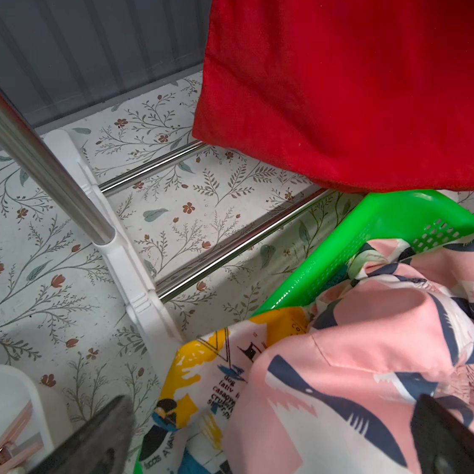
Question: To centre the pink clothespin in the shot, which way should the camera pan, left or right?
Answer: left

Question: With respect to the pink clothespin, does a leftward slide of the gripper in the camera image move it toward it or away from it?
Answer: toward it

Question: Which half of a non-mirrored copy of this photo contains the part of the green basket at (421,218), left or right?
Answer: right

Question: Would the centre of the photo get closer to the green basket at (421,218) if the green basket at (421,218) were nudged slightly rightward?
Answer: no

